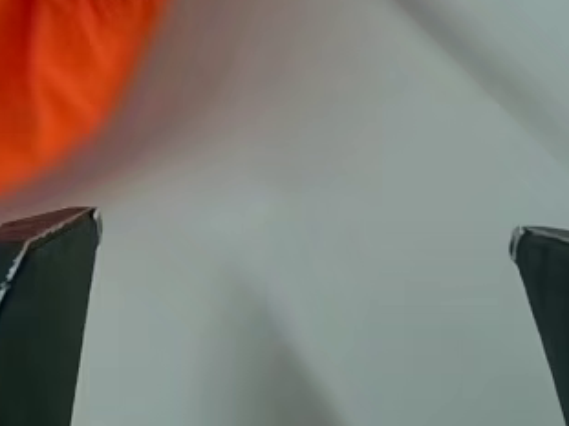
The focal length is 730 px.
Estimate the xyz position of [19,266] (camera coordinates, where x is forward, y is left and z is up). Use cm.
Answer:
(7.0, 2.6, -0.5)

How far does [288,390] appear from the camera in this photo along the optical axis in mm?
138

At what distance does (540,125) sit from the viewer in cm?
15.3

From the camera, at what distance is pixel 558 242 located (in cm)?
9.3

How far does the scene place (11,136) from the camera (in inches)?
6.12

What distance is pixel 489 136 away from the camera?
0.504 ft

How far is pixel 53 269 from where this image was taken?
79 millimetres

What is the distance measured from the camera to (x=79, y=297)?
3.63 inches

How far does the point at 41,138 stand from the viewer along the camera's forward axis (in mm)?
154

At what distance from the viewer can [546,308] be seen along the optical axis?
9.6 centimetres
